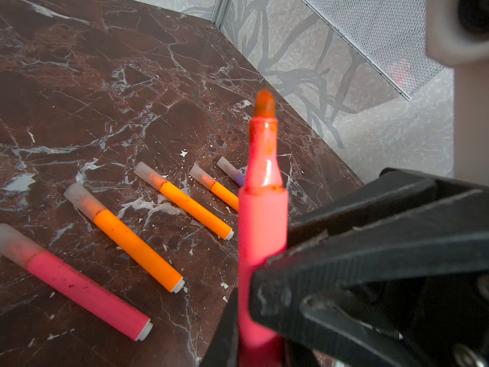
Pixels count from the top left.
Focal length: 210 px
For this image, determine the depth of the uncapped red-pink pen. A rough figure will do.
approx. 6 centimetres
by how far is the uncapped red-pink pen above or below the gripper axis in the wrist cam image
A rough figure will do.
up by 5 centimetres
